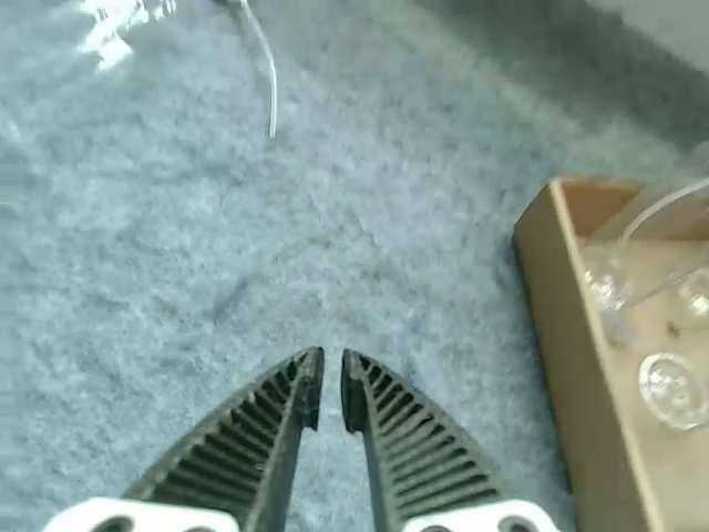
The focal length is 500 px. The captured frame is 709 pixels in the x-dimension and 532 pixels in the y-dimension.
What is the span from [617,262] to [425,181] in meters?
0.12

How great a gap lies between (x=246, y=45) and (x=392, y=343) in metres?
0.19

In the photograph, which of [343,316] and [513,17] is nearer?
[343,316]

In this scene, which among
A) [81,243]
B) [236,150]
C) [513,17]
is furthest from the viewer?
[513,17]

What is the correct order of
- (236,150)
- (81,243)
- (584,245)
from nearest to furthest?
(81,243)
(236,150)
(584,245)

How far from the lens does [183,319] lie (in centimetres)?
21.1

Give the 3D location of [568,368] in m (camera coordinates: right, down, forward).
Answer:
(0.088, 0.044, 0.219)

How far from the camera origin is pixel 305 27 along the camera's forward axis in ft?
1.01

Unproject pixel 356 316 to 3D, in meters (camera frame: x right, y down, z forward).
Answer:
(-0.005, 0.023, 0.230)

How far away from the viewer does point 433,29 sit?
0.33 meters

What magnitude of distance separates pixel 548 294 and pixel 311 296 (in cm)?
11.1

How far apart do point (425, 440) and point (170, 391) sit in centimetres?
13.7

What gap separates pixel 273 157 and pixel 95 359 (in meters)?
0.12

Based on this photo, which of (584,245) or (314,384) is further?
(584,245)

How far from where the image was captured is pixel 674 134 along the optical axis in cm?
34.4

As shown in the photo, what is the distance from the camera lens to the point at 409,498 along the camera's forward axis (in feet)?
0.26

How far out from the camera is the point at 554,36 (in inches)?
14.28

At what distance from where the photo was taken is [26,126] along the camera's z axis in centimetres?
23.3

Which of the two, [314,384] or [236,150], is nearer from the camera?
[314,384]

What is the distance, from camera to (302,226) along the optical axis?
244mm

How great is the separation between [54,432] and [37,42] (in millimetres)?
198

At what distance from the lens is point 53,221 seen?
21.6cm

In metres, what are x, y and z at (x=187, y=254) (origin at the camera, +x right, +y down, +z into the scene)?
(-0.080, -0.006, 0.224)
